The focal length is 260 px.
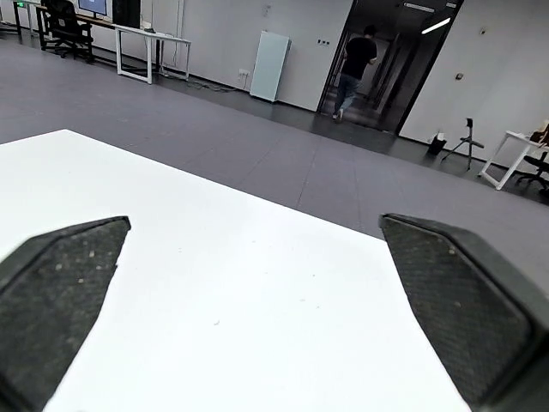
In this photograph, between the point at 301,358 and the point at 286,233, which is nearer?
the point at 301,358

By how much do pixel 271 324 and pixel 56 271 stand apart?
222mm

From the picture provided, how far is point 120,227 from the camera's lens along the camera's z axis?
0.310 ft

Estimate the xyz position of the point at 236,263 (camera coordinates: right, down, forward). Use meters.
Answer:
(-0.039, 0.062, 0.317)

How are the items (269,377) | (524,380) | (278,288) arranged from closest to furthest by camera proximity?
(524,380) → (269,377) → (278,288)

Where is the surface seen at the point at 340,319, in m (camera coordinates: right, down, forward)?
(0.078, 0.115, 0.282)

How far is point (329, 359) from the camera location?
24.3 centimetres

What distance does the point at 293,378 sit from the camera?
0.22m

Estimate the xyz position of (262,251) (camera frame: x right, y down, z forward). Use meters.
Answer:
(-0.007, 0.050, 0.345)

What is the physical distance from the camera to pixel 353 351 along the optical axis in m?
0.26

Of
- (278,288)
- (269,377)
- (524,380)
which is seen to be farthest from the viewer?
(278,288)

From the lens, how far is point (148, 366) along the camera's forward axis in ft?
0.67

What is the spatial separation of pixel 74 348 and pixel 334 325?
24.9 cm

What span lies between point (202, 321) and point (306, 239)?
0.20m

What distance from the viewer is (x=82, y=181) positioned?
0.39m

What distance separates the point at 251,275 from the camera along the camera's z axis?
306mm

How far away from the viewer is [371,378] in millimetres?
237

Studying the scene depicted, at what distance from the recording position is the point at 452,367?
71 millimetres

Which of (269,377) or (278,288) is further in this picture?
(278,288)

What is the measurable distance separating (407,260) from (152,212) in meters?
0.35

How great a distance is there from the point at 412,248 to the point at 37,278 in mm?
102

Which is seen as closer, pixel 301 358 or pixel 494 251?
pixel 494 251

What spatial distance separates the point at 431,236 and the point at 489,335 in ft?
0.09
